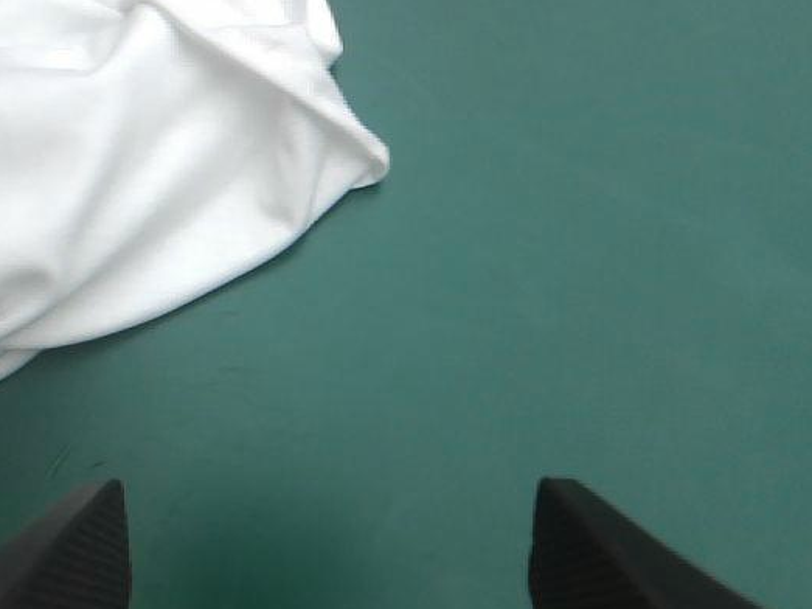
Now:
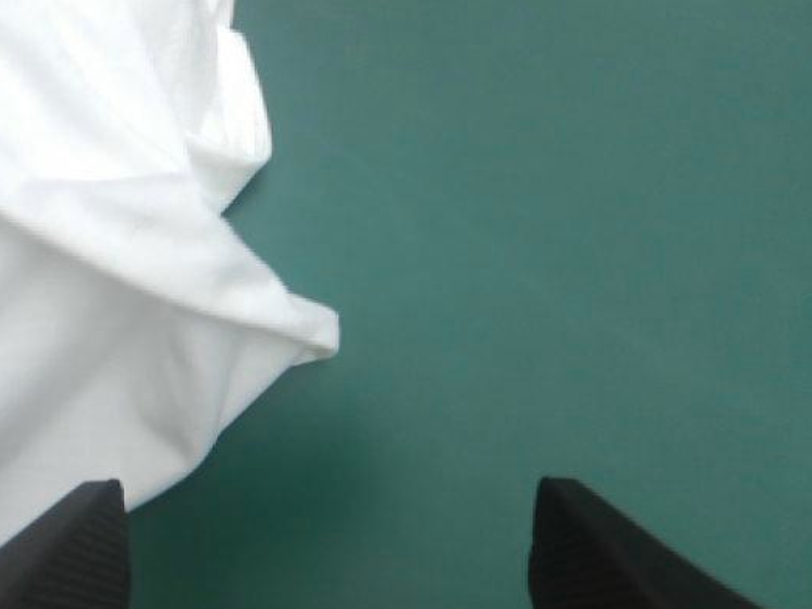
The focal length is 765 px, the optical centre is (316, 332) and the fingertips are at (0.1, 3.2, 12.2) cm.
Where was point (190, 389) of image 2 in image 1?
[295, 171]
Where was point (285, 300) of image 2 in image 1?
[353, 118]
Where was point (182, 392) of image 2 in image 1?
[290, 175]
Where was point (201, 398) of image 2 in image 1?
[302, 178]
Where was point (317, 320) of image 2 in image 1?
[374, 140]
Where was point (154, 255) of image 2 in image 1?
[279, 64]
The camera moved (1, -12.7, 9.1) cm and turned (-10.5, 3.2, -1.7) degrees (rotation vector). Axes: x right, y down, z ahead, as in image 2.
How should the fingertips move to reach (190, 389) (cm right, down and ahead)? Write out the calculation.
Same point in image 1: (295, 171)
Lens distortion: small
Corrected for the turn = (295, 171) rotated by (10.5, -3.2, 1.7) degrees = (257, 15)
Parallax in y = 15 - 389 = -374 px
Pixels from centre = 15 - 332 = -317 px
Depth = (focal length * move down - pixels from centre * move ahead) / parallax = (765 * (-12.7) - (-317) * 9.1) / (-374) = (-9715.5 - (-2884.7)) / (-374) = -6830.8 / (-374) = 18.3 cm
Right of the camera = (x - centre x) * depth / focal length = (190 - 316) * 18.3 / 765 = -3.0 cm
Down from the camera = (y - centre y) * depth / focal length = (389 - 332) * 18.3 / 765 = 1.4 cm
From the fingertips = (right, down, depth) - fingertips = (-3.0, 1.4, 18.3) - (0.1, 3.2, 12.2) = (-3.1, -1.8, 6.1) cm
Between the fingers? no
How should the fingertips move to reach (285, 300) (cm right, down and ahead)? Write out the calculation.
Same point in image 1: (353, 118)
Lens distortion: small
Corrected for the turn = (353, 118) rotated by (10.5, -3.2, 1.7) degrees = (320, -42)
Parallax in y = -42 - 300 = -342 px
Pixels from centre = -42 - 332 = -374 px
Depth = (focal length * move down - pixels from centre * move ahead) / parallax = (765 * (-12.7) - (-374) * 9.1) / (-342) = (-9715.5 - (-3403.4)) / (-342) = -6312.1 / (-342) = 18.5 cm
Right of the camera = (x - centre x) * depth / focal length = (285 - 316) * 18.5 / 765 = -0.7 cm
Down from the camera = (y - centre y) * depth / focal length = (300 - 332) * 18.5 / 765 = -0.8 cm
From the fingertips = (right, down, depth) - fingertips = (-0.7, -0.8, 18.5) - (0.1, 3.2, 12.2) = (-0.8, -4.0, 6.3) cm
Between the fingers? no
